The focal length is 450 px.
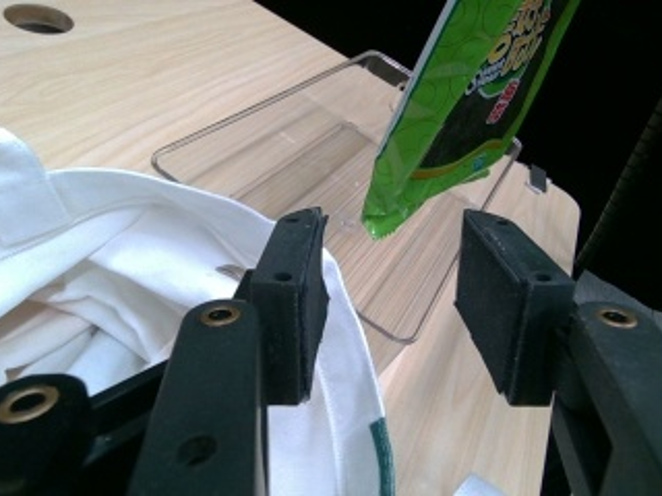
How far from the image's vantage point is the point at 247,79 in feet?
1.46

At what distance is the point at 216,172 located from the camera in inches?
13.59

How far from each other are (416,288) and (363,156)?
0.15m

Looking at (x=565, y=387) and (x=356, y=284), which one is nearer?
(x=565, y=387)

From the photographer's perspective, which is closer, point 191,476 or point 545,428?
point 191,476

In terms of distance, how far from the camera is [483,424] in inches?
10.77

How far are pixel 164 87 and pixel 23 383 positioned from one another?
1.238 ft

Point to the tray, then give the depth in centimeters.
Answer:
[265, 133], 39.9 centimeters

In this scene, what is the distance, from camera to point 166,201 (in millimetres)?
183

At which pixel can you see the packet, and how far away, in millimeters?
(462,102), 162 millimeters

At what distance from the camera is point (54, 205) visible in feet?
0.56

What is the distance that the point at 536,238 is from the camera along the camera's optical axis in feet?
1.40

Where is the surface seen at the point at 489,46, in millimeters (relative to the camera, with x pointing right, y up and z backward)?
(56, 71, -153)

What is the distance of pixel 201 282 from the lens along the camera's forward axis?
0.19 metres

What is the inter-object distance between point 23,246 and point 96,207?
0.097ft

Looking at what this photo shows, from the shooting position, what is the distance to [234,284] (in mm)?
193

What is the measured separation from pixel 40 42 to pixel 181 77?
108 millimetres

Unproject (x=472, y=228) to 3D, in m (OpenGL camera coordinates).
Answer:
(0.033, 0.004, -0.101)

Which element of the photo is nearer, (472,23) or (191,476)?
(191,476)
